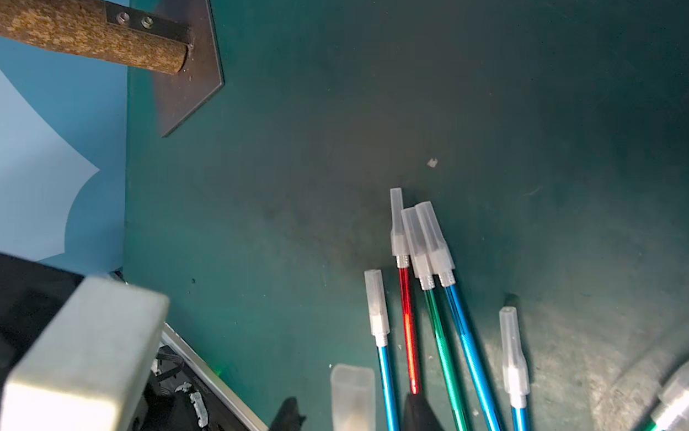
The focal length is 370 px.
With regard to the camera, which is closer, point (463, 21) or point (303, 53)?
point (463, 21)

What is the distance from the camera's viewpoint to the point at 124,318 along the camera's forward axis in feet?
0.27

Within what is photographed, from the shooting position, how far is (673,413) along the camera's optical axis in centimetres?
15.6

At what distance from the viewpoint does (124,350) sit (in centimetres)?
7.8

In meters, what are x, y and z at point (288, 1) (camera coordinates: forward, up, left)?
(0.299, 0.161, 0.046)

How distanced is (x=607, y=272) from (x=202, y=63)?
0.38m

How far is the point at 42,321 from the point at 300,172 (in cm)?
23.4

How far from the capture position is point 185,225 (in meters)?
0.43

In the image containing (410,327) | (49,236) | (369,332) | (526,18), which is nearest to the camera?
(526,18)

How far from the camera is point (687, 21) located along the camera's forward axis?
15.0 centimetres

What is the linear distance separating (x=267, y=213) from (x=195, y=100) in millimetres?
157

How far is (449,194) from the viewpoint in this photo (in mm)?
221

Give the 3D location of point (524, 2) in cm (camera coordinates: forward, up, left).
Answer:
(18.8, 10.1, -9.2)

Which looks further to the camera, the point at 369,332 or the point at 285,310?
the point at 285,310

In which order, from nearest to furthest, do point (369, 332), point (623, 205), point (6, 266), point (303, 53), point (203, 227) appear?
point (6, 266) < point (623, 205) < point (369, 332) < point (303, 53) < point (203, 227)

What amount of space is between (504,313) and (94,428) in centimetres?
18.1

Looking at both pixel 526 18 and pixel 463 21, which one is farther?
pixel 463 21

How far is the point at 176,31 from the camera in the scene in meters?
0.38

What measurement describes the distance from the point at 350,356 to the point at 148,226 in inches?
14.08

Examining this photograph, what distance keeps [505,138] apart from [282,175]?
0.18 metres

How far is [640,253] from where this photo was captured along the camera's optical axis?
165 mm

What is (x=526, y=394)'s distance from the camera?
0.655 feet

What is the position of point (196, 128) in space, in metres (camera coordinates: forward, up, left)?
(0.403, 0.088, 0.161)
